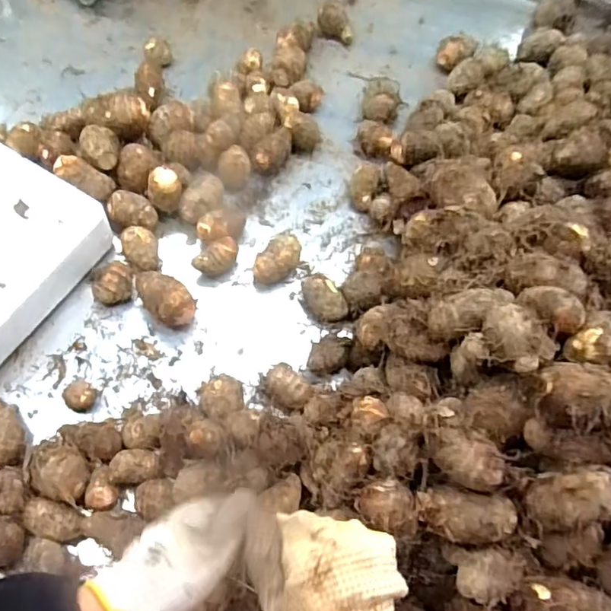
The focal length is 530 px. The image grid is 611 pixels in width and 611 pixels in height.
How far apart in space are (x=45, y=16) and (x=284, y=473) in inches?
32.41

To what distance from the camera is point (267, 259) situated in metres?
0.632

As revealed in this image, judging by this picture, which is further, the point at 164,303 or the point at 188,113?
the point at 188,113

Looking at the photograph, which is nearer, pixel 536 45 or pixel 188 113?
pixel 188 113

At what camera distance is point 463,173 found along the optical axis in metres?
0.616

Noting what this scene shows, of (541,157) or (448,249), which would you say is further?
(541,157)

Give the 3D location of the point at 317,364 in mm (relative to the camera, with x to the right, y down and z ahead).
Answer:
(6, 67, 590)

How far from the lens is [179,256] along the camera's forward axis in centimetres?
67.2

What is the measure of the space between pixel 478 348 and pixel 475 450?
0.081 meters

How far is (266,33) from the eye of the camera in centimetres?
84.3

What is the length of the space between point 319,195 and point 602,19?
0.524 meters

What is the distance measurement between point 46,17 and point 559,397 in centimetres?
90.8

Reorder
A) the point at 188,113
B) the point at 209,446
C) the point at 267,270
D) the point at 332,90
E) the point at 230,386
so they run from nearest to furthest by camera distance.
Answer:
the point at 209,446
the point at 230,386
the point at 267,270
the point at 188,113
the point at 332,90

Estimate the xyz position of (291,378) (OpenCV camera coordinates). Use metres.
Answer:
(-0.022, 0.079, 0.567)

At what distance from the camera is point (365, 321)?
572 mm

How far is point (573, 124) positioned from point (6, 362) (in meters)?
0.732

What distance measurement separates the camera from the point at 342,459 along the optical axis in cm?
46.2

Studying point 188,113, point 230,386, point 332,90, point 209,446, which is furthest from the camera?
point 332,90

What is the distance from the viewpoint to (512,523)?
43.7 cm

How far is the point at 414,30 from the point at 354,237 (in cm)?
38.3

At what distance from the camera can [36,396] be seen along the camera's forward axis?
1.816 ft

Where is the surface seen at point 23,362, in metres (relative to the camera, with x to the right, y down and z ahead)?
(-0.330, 0.066, 0.565)

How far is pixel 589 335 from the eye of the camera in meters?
0.456
